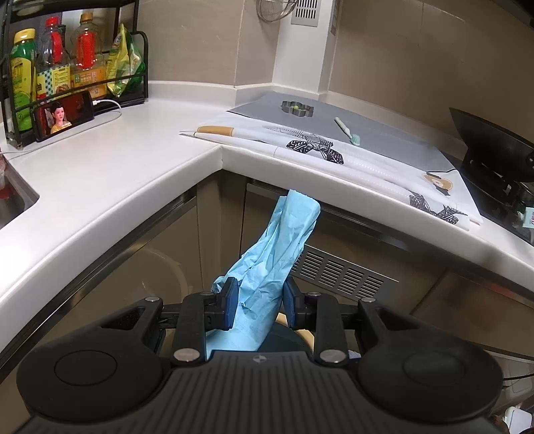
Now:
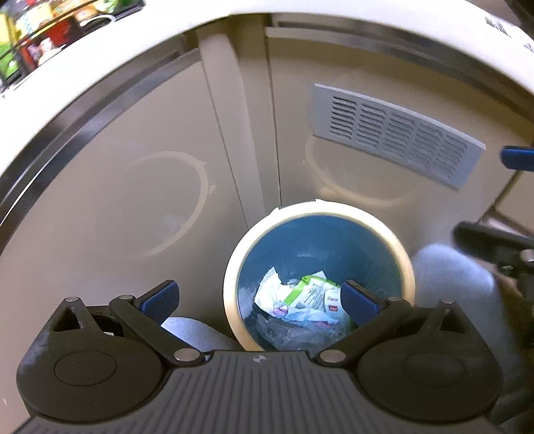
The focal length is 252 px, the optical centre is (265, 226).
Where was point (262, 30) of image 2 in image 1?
[245, 185]
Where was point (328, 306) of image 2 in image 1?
hidden
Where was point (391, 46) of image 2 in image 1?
[334, 216]
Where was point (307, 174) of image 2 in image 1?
hidden
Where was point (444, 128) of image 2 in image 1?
[365, 270]
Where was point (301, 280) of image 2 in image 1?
hidden
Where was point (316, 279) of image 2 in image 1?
hidden
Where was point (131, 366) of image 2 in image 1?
on the gripper
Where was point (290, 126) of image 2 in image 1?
hidden
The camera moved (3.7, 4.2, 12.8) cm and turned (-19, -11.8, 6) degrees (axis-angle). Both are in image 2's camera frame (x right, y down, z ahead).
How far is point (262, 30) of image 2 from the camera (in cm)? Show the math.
Same point in image 1: (245, 185)
Lens distortion: too large to triangulate
Depth ≈ 24.6 cm
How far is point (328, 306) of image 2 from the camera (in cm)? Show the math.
Same point in image 1: hidden, so can't triangulate
Depth ≈ 47.4 cm
